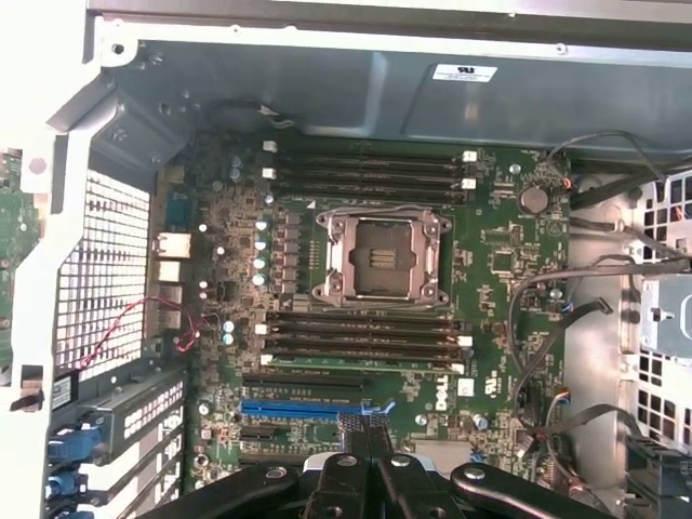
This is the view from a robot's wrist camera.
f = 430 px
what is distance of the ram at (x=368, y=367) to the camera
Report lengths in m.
I'd estimate 0.310 metres.
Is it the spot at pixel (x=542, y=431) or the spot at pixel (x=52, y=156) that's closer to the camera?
The spot at pixel (x=52, y=156) is in front.
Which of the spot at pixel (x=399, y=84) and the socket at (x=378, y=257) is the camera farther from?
That would be the socket at (x=378, y=257).
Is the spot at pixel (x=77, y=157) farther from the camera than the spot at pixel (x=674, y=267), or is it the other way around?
The spot at pixel (x=674, y=267), it's more distant.
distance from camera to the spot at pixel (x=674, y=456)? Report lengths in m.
Approximately 0.250 metres.
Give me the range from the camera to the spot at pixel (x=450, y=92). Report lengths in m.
0.244 metres or so.
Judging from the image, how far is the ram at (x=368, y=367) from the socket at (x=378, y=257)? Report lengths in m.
0.082 metres or so.
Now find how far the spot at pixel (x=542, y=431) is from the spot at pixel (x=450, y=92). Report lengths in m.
Approximately 0.253 metres.
